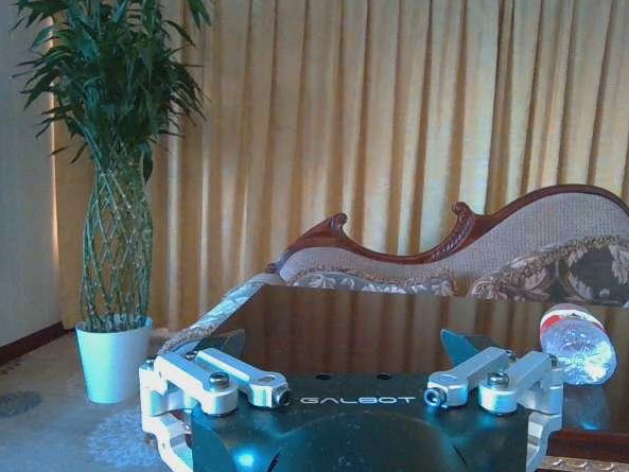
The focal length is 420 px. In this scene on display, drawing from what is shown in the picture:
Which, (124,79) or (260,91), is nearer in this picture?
(124,79)

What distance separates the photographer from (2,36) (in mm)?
2206

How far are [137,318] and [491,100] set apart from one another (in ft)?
7.23

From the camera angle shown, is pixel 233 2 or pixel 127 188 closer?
pixel 127 188

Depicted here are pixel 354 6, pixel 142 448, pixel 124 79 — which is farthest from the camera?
pixel 354 6

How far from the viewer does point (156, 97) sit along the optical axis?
1.83 metres

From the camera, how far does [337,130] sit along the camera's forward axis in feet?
8.05

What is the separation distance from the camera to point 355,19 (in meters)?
2.38

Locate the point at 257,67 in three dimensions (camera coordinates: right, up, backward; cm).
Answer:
(-33.5, 99.1, -246.4)

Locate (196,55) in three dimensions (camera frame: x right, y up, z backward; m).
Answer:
(-0.695, 1.067, -2.485)

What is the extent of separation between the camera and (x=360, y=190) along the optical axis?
249.0cm

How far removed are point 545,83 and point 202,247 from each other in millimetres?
2230

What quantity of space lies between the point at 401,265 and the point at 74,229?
204.7 cm

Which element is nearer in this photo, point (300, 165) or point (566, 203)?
point (566, 203)

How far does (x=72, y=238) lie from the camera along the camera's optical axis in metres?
2.65

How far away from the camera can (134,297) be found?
200.9 cm

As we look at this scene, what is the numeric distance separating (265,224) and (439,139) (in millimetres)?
1142

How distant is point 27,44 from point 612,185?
3.33 metres

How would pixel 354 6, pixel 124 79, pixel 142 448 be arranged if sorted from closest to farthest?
pixel 142 448
pixel 124 79
pixel 354 6

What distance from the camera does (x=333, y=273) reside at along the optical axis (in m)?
1.75

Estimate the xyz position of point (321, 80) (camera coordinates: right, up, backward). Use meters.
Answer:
(0.044, 0.908, -2.437)

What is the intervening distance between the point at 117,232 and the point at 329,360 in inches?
67.28

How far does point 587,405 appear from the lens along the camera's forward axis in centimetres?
39.6
